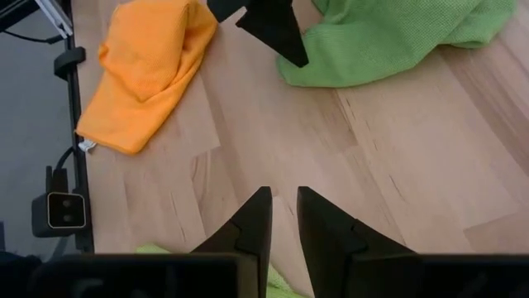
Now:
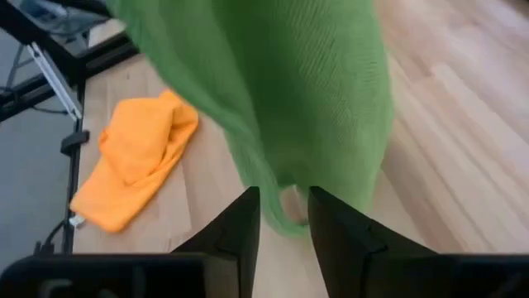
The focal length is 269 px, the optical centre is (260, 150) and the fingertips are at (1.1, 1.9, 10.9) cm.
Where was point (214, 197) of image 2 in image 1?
[243, 107]
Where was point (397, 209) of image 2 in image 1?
[460, 99]
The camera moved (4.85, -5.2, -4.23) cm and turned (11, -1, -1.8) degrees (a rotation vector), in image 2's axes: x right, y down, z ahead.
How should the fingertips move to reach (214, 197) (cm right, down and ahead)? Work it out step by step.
Match in image 1: (243, 107)
Lens distortion: small
With the camera's turn undone = (243, 107) rotated by (-11, 1, 1.8) degrees = (248, 159)
Parallax in y = 159 - 197 = -38 px
Pixels from centre = 159 - 150 = 9 px
Depth = (focal length * move down - pixels from centre * move ahead) / parallax = (269 * (-5.2) - 9 * (-4.23)) / (-38) = (-1398.8 - (-38.07)) / (-38) = -1360.73 / (-38) = 35.8 cm
Right of the camera = (x - centre x) * depth / focal length = (214 - 260) * 35.8 / 269 = -6.1 cm
Down from the camera = (y - centre y) * depth / focal length = (197 - 150) * 35.8 / 269 = 6.3 cm
From the fingertips = (right, down, depth) - fingertips = (-6.1, 6.3, 35.8) - (1.1, 1.9, 10.9) = (-7.2, 4.4, 24.9) cm
Between the fingers? no
